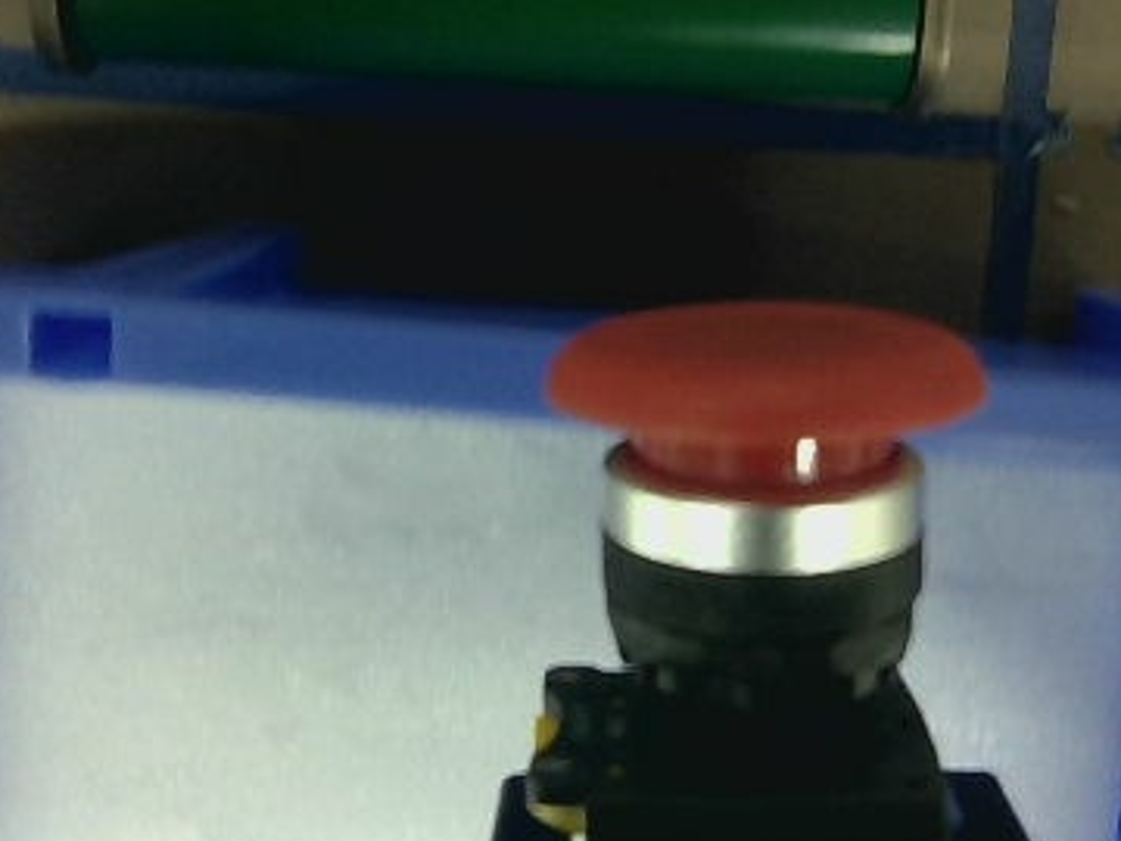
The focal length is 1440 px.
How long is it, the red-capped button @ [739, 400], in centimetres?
4.1
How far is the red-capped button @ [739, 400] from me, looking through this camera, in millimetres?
125
